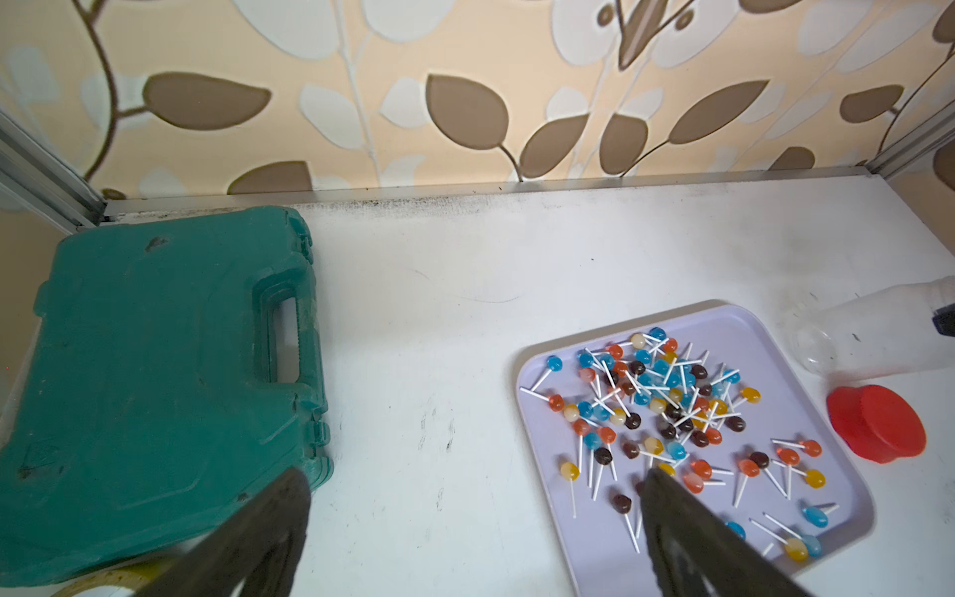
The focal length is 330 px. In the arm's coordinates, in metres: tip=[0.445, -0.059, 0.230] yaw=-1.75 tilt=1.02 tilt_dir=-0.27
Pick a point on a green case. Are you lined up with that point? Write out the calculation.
Green case: pixel (145, 376)
Spot straight below the gripper: (439, 505)
Offset right in the picture ≈ -0.220 m
Offset up in the picture ≈ 0.074 m
Picture right, in the arm's axes = (cos(yaw), sin(yaw)) = (cos(-1.75), sin(-1.75)) = (-0.178, -0.984)
Picture up, in the arm's axes = (-sin(yaw), cos(yaw)) = (0.984, -0.178)
Move = offset right * picture right + offset up * picture up = -0.220 * (-0.178, -0.984) + 0.074 * (0.984, -0.178) = (0.112, 0.203) m
Goal = tip + move = (0.445, -0.059) + (0.112, 0.203) = (0.557, 0.144) m
Distance to move = sqrt(0.112^2 + 0.203^2) = 0.232 m
Lined up (within 0.02 m)? 0.232 >= 0.02, so no
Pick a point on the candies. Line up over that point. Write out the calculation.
Candies: pixel (672, 409)
Spot straight below the gripper: (439, 505)
Offset right in the picture ≈ 0.226 m
Offset up in the picture ≈ 0.077 m
Picture right, in the arm's axes = (cos(yaw), sin(yaw)) = (cos(-1.75), sin(-1.75)) = (-0.178, -0.984)
Picture up, in the arm's axes = (-sin(yaw), cos(yaw)) = (0.984, -0.178)
Move = offset right * picture right + offset up * picture up = 0.226 * (-0.178, -0.984) + 0.077 * (0.984, -0.178) = (0.036, -0.236) m
Goal = tip + move = (0.445, -0.059) + (0.036, -0.236) = (0.481, -0.295) m
Distance to move = sqrt(0.036^2 + (-0.236)^2) = 0.239 m
Lined up before the move (within 0.02 m)? 0.239 >= 0.02, so no
